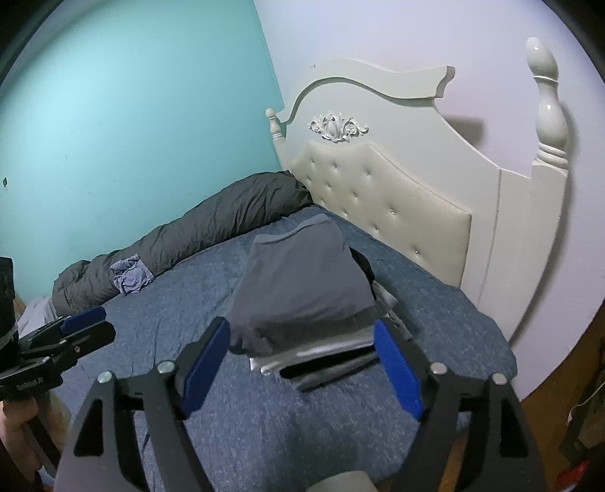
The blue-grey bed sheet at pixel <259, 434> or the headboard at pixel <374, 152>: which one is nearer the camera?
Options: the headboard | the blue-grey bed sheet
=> the blue-grey bed sheet
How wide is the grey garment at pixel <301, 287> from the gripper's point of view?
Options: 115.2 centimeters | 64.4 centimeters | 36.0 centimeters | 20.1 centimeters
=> 20.1 centimeters
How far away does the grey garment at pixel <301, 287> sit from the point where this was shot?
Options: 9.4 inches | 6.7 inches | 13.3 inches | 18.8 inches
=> 13.3 inches
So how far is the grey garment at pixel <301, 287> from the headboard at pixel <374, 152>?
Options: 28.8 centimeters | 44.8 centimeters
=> 44.8 centimeters
